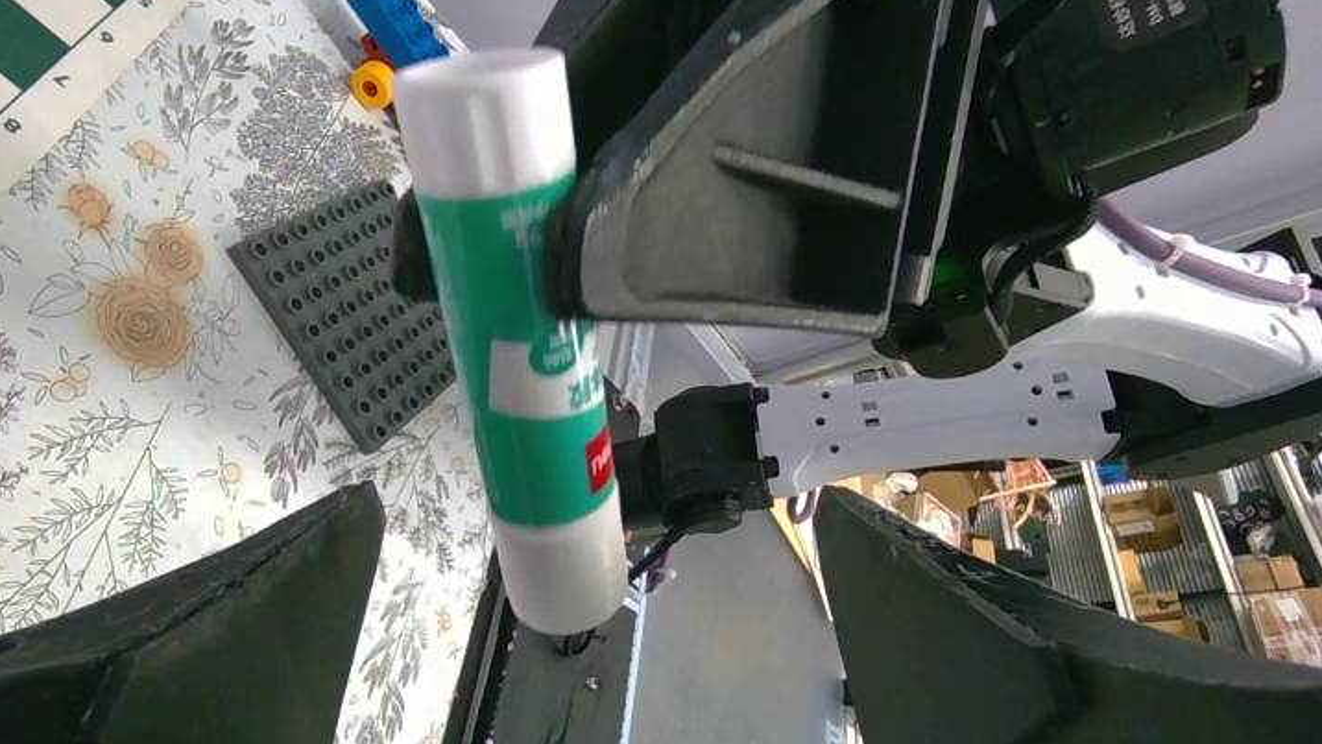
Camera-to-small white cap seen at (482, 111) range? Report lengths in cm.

roughly 8.2 centimeters

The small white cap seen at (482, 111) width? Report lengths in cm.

roughly 1.8 centimeters

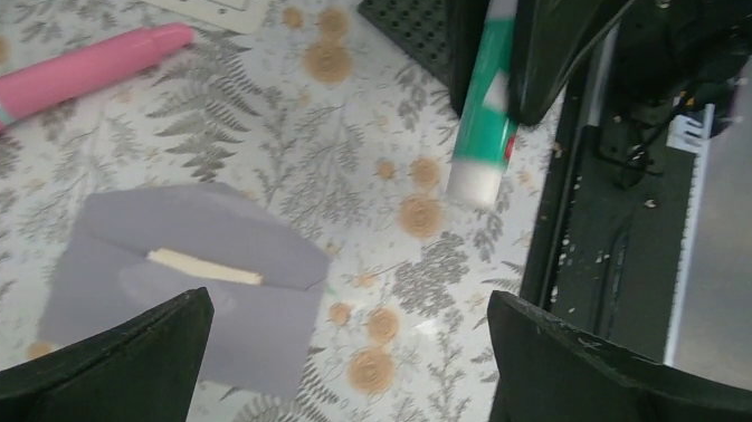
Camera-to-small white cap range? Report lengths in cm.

roughly 16.1 centimeters

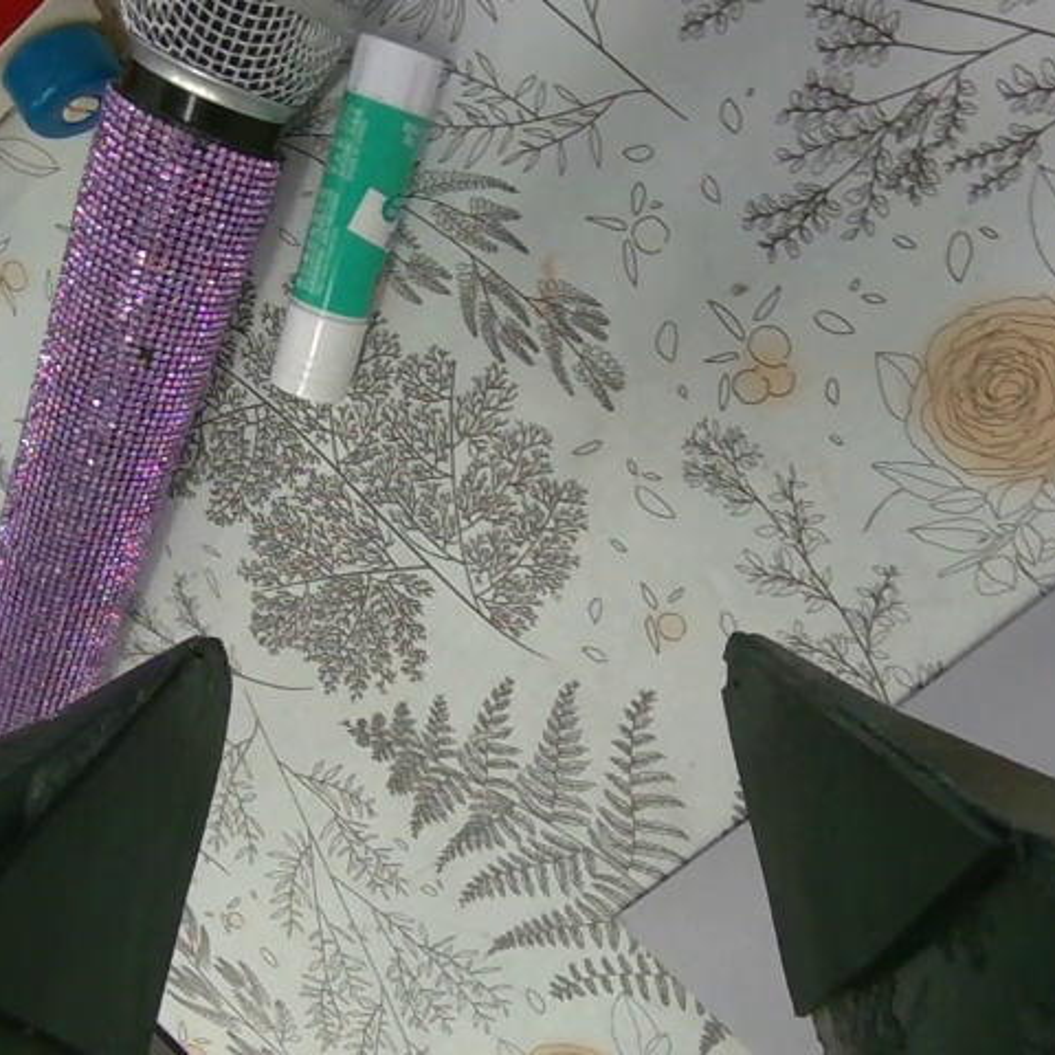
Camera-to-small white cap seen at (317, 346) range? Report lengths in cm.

roughly 22.6 centimeters

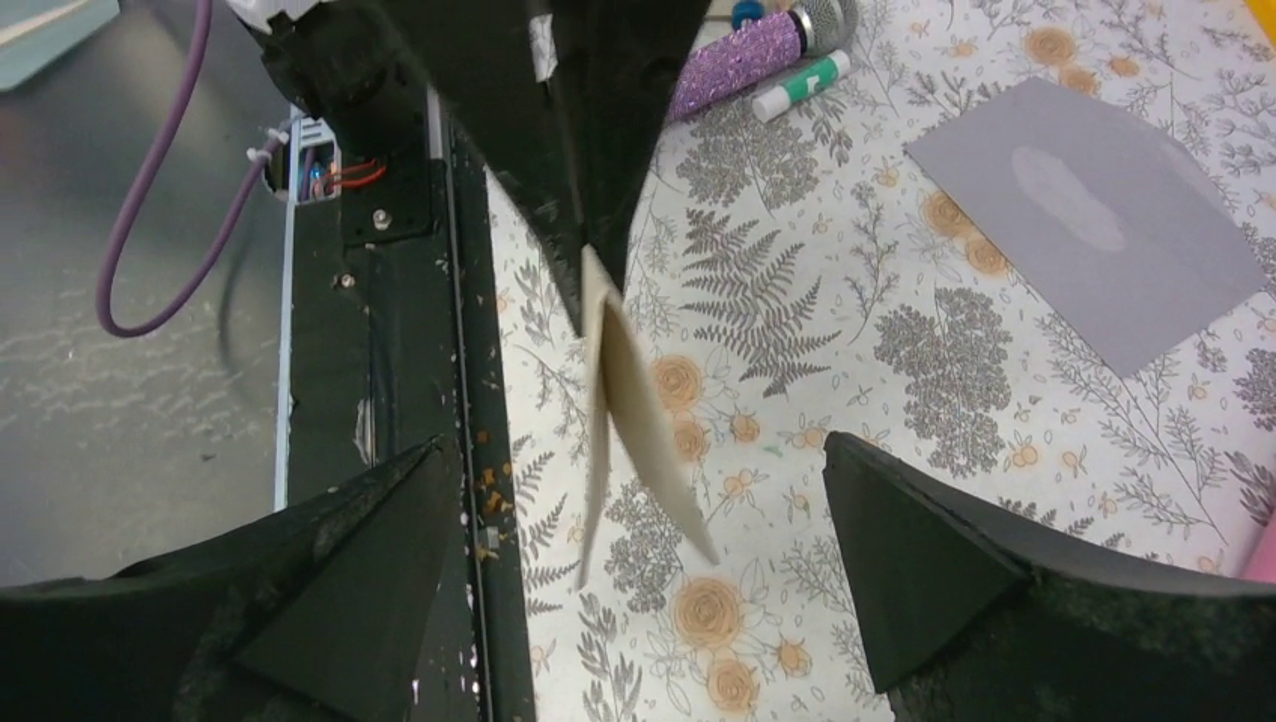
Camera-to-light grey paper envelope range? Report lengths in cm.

roughly 46.1 centimeters

